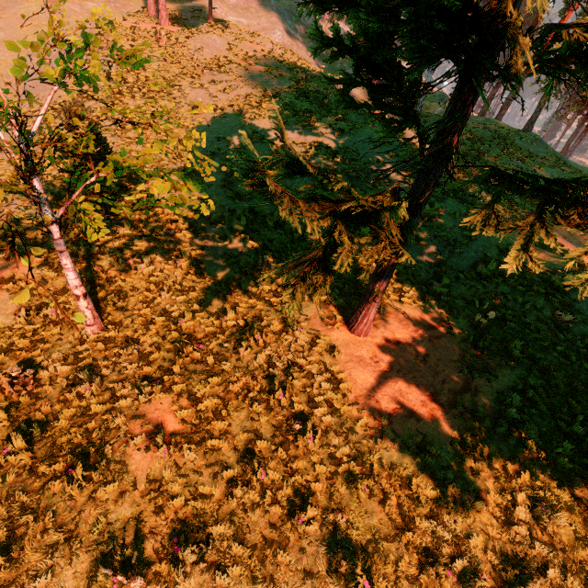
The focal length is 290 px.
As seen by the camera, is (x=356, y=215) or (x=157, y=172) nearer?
(x=356, y=215)

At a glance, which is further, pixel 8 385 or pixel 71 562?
pixel 8 385

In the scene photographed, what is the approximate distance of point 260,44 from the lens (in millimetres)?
23562

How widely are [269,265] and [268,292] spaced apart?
3.40 feet

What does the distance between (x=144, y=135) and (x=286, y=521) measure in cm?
1673

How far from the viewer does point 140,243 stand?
1031 centimetres

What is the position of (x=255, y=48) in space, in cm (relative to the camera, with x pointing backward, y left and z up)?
(-2325, 302, 1944)

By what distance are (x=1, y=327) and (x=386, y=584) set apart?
1051 cm

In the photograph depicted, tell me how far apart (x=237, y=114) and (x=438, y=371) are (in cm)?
1553

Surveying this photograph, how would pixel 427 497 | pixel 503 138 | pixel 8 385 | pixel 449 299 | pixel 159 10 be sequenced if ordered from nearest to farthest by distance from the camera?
1. pixel 427 497
2. pixel 8 385
3. pixel 449 299
4. pixel 159 10
5. pixel 503 138

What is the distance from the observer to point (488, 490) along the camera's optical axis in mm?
5770

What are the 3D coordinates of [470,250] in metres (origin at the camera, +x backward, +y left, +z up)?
(-10.72, -6.45, 1.59)

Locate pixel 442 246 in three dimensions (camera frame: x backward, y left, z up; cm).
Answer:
(-1066, -538, 172)

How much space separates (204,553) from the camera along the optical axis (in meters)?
4.83

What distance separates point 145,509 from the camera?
5.09 meters

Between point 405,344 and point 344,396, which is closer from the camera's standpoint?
point 344,396

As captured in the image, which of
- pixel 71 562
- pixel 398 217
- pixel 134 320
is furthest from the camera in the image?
pixel 134 320

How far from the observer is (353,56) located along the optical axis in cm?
606

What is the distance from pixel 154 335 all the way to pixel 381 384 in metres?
5.99

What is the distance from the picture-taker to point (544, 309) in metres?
9.02

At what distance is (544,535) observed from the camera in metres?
5.38

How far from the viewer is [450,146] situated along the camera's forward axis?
4.95m

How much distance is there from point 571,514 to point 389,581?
3914mm
